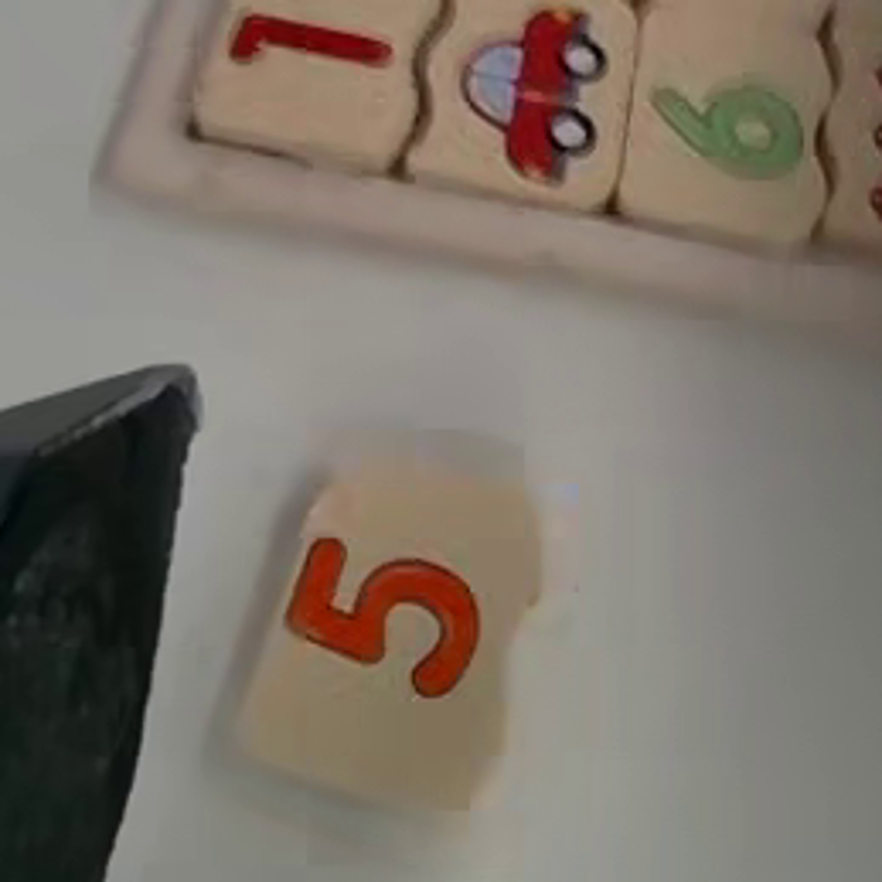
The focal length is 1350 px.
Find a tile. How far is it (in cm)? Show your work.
Position in the image: (400, 628)
Edges: (352, 800), (437, 456)
Size in the image = sqrt((437 - 352)**2 + (800 - 456)**2) = 354 px
Real size ~ 3.9 cm
Depth = focal length * real size / size in the image = 1350 * 3.9 / 354 = 14.9 cm
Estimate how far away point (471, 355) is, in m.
0.169
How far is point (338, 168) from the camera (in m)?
0.175
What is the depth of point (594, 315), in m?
0.174
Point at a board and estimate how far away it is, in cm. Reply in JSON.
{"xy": [560, 236], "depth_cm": 17.5}
